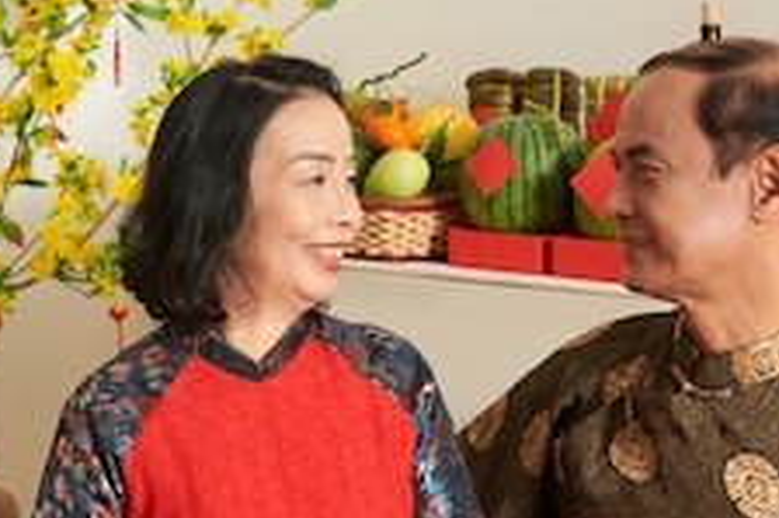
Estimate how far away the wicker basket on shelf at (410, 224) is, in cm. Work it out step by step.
Edge pixels: (360, 222), (453, 222)
Actual size ≈ 14.0 cm
Apparent size = 453 − 360 = 93 px
Focal length ≈ 2350 px
Distance from the camera = focal length × actual size / apparent size = 2350 × 14.0 / 93 = 353.8 cm
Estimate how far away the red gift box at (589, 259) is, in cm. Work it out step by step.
Edge pixels: (547, 253), (622, 263)
Actual size ≈ 10.8 cm
Apparent size = √((622 − 547)² + (263 − 253)²) = 76 px
Distance from the camera = focal length × actual size / apparent size = 2350 × 10.8 / 76 = 333.9 cm
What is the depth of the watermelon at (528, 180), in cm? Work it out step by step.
Edge pixels: (461, 166), (580, 165)
Actual size ≈ 17.3 cm
Apparent size = √((580 − 461)² + (166 − 165)²) = 119 px
Distance from the camera = focal length × actual size / apparent size = 2350 × 17.3 / 119 = 341.6 cm
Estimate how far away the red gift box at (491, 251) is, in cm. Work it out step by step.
Edge pixels: (445, 245), (548, 257)
Actual size ≈ 15.2 cm
Apparent size = √((548 − 445)² + (257 − 245)²) = 104 px
Distance from the camera = focal length × actual size / apparent size = 2350 × 15.2 / 104 = 343.5 cm
